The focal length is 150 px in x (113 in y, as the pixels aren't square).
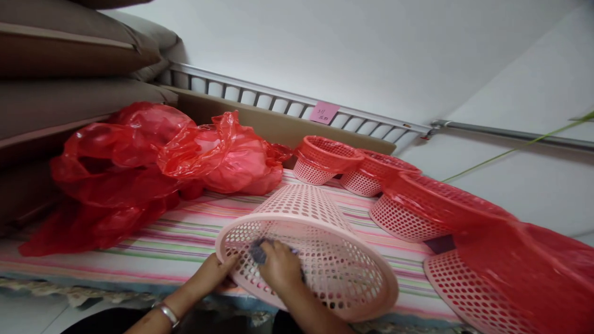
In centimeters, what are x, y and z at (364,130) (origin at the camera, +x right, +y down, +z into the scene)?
(44.2, -33.1, 112.8)

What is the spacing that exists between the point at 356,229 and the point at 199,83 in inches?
48.82

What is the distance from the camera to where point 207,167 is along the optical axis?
0.778 feet

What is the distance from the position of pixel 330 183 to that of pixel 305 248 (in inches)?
22.52

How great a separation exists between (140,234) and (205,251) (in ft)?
0.554

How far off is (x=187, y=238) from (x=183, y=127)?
1.221 feet

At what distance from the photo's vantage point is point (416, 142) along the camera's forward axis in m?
1.319

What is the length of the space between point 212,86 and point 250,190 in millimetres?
836

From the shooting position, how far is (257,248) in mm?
350

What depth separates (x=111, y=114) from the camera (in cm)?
29.3

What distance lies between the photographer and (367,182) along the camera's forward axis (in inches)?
33.89

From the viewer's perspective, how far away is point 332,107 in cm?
95.1

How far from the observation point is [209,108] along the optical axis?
3.071 ft

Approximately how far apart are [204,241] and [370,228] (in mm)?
645

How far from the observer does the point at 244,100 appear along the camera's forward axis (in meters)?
0.847

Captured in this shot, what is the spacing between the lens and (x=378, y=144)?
3.361 ft

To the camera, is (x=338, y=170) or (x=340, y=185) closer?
(x=338, y=170)

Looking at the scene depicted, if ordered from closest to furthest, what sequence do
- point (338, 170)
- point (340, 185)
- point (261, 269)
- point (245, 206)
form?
point (261, 269), point (245, 206), point (338, 170), point (340, 185)

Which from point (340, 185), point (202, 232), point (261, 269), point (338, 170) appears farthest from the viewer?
point (340, 185)

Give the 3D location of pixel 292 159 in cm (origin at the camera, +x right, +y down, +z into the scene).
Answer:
(-3.2, -5.9, 91.3)

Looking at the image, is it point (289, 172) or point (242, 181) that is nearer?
point (242, 181)

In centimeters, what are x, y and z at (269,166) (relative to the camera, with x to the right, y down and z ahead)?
(-11.5, -0.4, 60.3)

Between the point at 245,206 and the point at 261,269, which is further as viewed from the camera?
the point at 245,206
